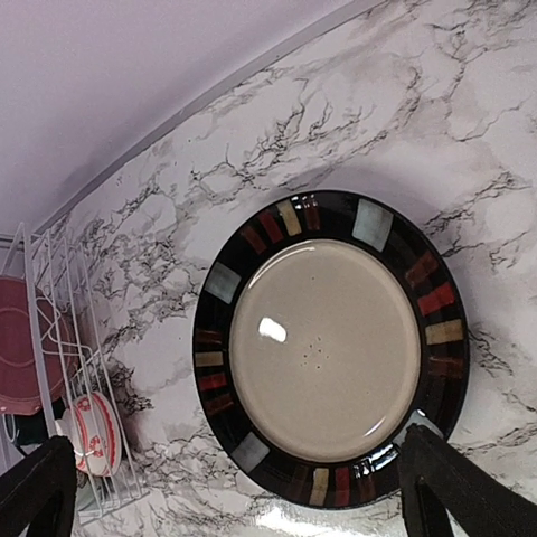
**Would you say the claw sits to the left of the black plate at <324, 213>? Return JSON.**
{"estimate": true}

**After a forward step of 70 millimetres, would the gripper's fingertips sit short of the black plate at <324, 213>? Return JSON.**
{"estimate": true}

